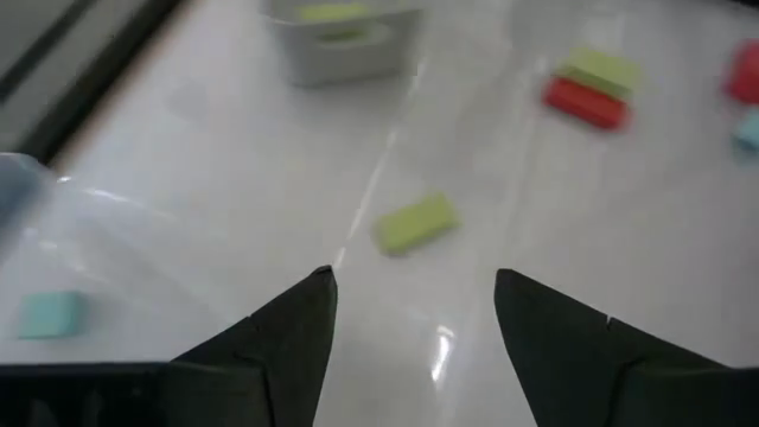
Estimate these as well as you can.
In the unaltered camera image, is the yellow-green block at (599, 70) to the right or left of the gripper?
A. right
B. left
A
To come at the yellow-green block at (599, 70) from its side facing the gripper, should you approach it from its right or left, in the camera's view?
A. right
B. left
B
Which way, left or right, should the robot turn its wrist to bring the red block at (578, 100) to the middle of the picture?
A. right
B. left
A
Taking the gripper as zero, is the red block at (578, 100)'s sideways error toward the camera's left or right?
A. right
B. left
A
